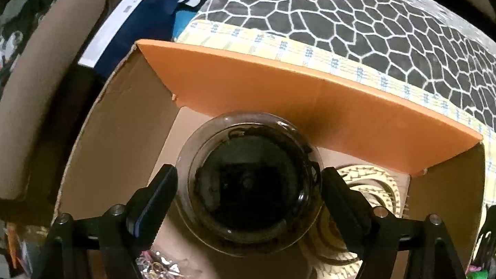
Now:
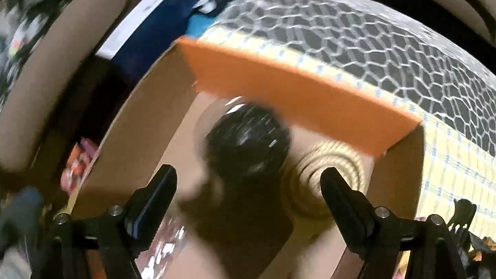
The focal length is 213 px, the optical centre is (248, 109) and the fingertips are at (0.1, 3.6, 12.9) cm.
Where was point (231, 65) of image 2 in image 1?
[216, 68]
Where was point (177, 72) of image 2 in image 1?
[147, 83]
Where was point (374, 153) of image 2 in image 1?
[412, 169]
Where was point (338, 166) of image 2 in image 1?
[370, 193]
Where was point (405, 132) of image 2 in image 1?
[458, 150]
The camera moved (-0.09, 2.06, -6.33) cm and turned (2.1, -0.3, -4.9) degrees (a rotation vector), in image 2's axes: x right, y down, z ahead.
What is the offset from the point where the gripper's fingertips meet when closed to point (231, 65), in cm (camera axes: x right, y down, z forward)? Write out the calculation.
Same point in image 1: (216, 68)
Lens distortion: small
Corrected for the turn = (216, 68) rotated by (-2.1, 0.3, 4.9) degrees = (221, 74)
Disparity in x = 221 - 231 = -10 px
Pixels from centre = 221 - 248 = -27 px
Depth = (focal length × move right - pixels from centre × move ahead) / disparity = (213 × (-0.09) - (-27) × (-6.33)) / (-10) = (-19.17 - 170.91) / (-10) = -190.08 / (-10) = 19.0 cm
Right of the camera = (x - centre x) × depth / focal length = (231 - 248) × 19.0 / 213 = -1.5 cm
Down from the camera = (y - centre y) × depth / focal length = (65 - 109) × 19.0 / 213 = -3.9 cm
Offset = (right, down, depth) - fingertips = (-1.5, -3.9, 19.0) - (0.1, 3.6, 12.9) = (-1.6, -7.5, 6.1) cm
Between the fingers? no
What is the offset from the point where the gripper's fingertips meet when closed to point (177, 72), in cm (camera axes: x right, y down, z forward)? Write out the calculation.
Same point in image 1: (147, 83)
Lens distortion: too large to triangulate
Depth ≈ 20.5 cm
Right of the camera ≈ -7.2 cm
Down from the camera ≈ -3.8 cm
Offset = (right, down, depth) - fingertips = (-7.2, -3.8, 20.5) - (0.1, 3.6, 12.9) = (-7.3, -7.4, 7.6) cm
Between the fingers? no
